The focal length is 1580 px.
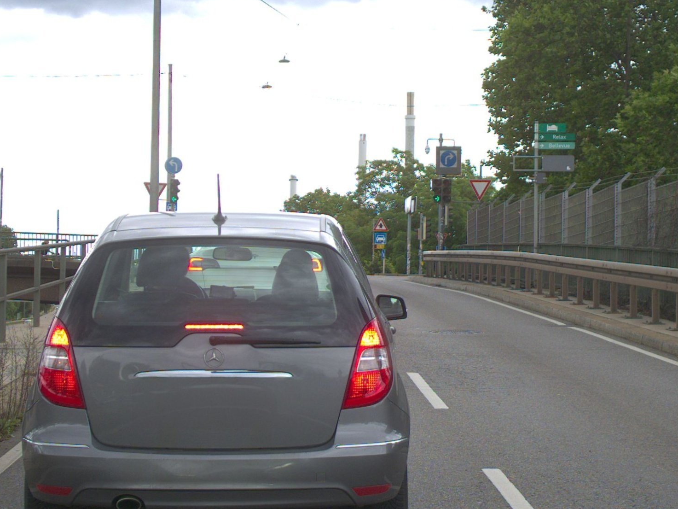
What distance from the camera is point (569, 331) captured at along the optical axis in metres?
22.5

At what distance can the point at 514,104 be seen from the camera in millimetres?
43138

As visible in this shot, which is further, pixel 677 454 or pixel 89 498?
pixel 677 454

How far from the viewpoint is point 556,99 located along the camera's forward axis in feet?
142

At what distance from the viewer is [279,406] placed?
686 centimetres

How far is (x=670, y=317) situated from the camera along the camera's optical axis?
22082mm

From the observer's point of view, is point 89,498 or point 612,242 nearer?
point 89,498

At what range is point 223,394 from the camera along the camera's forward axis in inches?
266

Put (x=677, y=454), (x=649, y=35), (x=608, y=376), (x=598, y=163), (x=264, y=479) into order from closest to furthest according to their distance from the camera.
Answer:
1. (x=264, y=479)
2. (x=677, y=454)
3. (x=608, y=376)
4. (x=649, y=35)
5. (x=598, y=163)

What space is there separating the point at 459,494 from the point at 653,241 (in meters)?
17.8

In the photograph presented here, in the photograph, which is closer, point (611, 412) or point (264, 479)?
point (264, 479)

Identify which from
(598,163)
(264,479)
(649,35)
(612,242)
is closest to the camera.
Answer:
(264,479)

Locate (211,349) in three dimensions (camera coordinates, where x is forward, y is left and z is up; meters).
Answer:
(6.78, 0.55, -0.41)

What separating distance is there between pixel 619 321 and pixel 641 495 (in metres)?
14.1

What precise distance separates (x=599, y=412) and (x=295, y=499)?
6671mm

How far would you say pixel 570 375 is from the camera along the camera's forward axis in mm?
15969

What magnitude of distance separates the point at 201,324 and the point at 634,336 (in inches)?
599

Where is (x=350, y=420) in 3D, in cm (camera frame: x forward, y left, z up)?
(682, -5, -71)

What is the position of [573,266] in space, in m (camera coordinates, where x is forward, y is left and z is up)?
(28.78, -4.27, -0.22)

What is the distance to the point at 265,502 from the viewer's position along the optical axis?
22.0 ft

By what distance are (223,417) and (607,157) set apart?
3155 cm

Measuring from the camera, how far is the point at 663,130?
109 feet

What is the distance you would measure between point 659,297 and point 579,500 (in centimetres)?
1668
